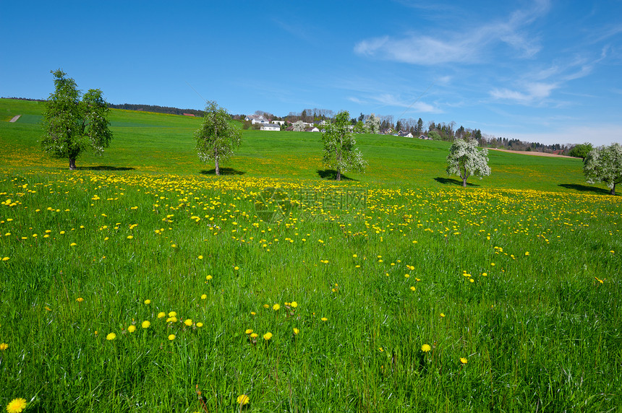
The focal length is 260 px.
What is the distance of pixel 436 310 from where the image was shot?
121 inches

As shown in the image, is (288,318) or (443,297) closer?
(288,318)

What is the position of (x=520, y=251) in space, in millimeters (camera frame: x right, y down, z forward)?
(4572, 987, 5621)

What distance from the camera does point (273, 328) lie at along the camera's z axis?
2.68 meters

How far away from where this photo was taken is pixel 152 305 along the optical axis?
9.44 ft

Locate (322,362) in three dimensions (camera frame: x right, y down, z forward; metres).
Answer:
(0.10, 1.41, 2.33)

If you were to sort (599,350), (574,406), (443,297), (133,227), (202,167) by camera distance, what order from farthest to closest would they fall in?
(202,167) → (133,227) → (443,297) → (599,350) → (574,406)

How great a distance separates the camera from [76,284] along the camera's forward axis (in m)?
3.18

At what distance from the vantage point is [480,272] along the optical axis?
437cm

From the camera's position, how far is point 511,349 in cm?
252

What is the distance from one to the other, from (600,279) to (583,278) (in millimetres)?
479

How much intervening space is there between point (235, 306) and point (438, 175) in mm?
52107

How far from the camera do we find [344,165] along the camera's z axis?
114ft

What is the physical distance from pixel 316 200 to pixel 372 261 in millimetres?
6097

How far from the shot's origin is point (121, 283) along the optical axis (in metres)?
3.34

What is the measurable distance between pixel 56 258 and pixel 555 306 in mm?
7064

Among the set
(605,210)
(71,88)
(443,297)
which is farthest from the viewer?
(71,88)

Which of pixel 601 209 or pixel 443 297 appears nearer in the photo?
pixel 443 297

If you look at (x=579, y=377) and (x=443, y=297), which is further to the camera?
(x=443, y=297)

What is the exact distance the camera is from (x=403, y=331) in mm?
2758

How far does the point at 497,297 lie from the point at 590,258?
3712 millimetres

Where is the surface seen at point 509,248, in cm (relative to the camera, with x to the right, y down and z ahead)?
(447, 94, 580)

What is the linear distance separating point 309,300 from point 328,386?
3.86 feet
